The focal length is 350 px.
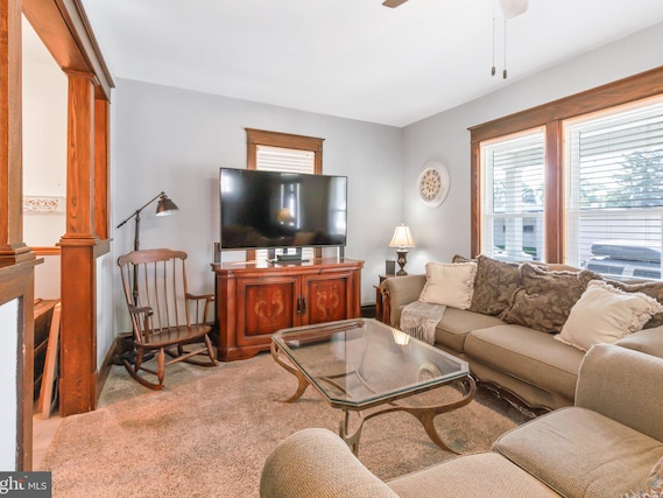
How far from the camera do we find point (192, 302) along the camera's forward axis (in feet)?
11.8

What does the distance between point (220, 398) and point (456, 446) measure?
154cm

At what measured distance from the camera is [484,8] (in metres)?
2.13

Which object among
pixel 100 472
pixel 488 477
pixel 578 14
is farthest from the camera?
pixel 578 14

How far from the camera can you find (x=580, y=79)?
2.70 metres

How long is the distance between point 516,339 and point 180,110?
355 cm

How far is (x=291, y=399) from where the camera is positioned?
7.67ft

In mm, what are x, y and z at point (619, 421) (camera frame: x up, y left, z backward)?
(-660, -1104, -1301)

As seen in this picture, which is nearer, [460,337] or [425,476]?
[425,476]

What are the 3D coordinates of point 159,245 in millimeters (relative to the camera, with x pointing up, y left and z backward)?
(34, 1669, -3466)

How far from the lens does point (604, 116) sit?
103 inches

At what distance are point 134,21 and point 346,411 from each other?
9.11 ft

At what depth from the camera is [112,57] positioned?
2.92 meters

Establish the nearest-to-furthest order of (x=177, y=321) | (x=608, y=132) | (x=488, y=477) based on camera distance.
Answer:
(x=488, y=477)
(x=608, y=132)
(x=177, y=321)

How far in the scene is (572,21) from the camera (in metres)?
2.25

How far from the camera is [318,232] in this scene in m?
3.83

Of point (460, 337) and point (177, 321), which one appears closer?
point (460, 337)

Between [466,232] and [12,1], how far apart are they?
12.0 ft

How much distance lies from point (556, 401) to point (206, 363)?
255 centimetres

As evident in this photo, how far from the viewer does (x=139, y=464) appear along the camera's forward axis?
1.77 meters

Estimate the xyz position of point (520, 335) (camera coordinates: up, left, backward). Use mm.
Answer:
(-565, -1241, -2253)

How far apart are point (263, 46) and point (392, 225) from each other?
106 inches

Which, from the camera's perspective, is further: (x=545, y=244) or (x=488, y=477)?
(x=545, y=244)
